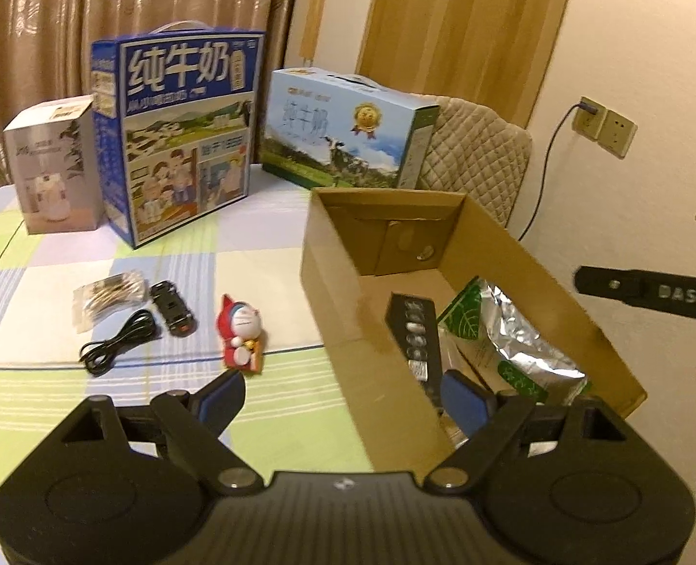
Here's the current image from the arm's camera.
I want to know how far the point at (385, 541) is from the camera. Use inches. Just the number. 1.7
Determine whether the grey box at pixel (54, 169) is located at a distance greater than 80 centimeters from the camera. no
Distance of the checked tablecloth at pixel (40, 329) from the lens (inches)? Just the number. 11.9
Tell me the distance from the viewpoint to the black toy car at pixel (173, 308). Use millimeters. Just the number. 357
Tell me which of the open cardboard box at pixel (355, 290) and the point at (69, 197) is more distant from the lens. point at (69, 197)
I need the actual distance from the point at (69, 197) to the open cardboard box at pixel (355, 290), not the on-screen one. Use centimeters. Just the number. 44.0
